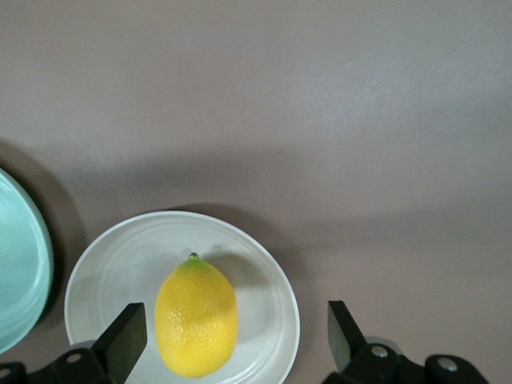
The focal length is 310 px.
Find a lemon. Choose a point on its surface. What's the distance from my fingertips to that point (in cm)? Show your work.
Where the fingertips would meet: pixel (237, 306), depth ≈ 16.4 cm
Lemon: pixel (196, 315), depth ≈ 21.7 cm
Forward = object depth - fingertip depth = 21.7 - 16.4 = 5.3 cm
Right of the fingertips ≈ -3.2 cm
Down from the fingertips ≈ 2.6 cm
Straight-line distance = sqrt(forward^2 + right^2 + down^2) = sqrt(5.3^2 + (-3.2)^2 + 2.6^2) = 6.7 cm
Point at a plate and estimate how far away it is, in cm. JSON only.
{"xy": [122, 270], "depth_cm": 27.3}
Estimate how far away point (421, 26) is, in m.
0.234
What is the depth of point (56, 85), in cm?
25.9
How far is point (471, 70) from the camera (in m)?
0.237
